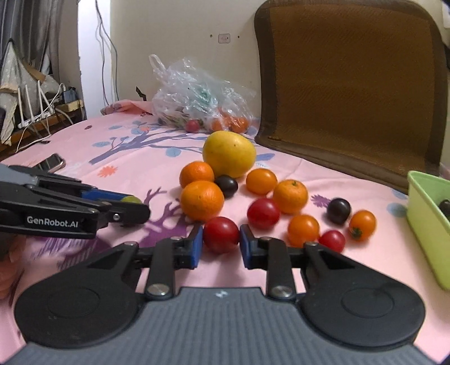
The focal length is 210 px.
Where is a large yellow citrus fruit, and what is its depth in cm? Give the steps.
Pixel: (228, 152)
Endpoints: (202, 152), (255, 156)
Size in pixels = √((255 - 202)² + (156 - 152)²) = 53 px
Real size ≈ 6.5 cm
Depth = focal length × real size / size in pixels = 210 × 6.5 / 53 = 25.8 cm
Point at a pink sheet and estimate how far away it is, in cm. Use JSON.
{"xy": [121, 151], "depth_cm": 35.1}
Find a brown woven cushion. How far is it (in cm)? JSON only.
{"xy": [353, 76], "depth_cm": 28.1}
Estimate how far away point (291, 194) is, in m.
0.197
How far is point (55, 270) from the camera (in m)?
0.134
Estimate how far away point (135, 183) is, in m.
0.259
